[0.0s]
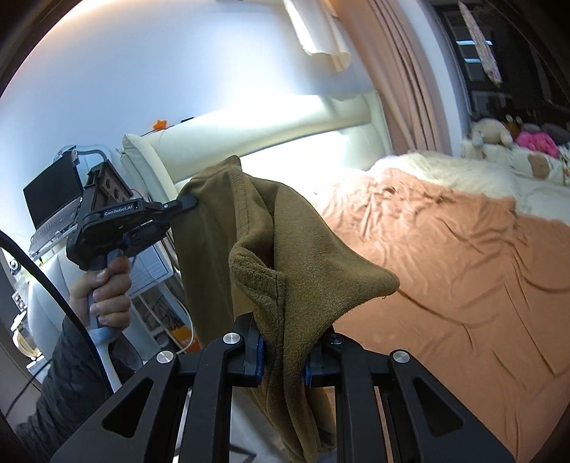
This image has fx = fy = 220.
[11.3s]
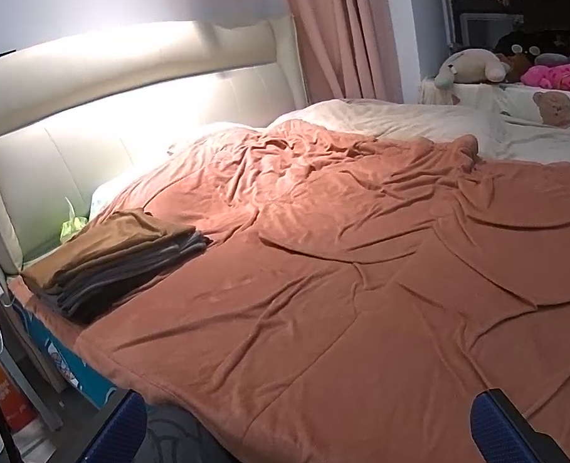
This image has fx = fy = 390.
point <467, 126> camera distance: 133.5 centimetres
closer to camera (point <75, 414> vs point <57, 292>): point <57, 292>
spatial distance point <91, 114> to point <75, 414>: 98.0 centimetres
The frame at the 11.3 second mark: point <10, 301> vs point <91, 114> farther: point <91, 114>
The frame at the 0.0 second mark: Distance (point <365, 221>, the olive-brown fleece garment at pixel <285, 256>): 83.4 centimetres
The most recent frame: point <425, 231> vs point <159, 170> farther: point <159, 170>
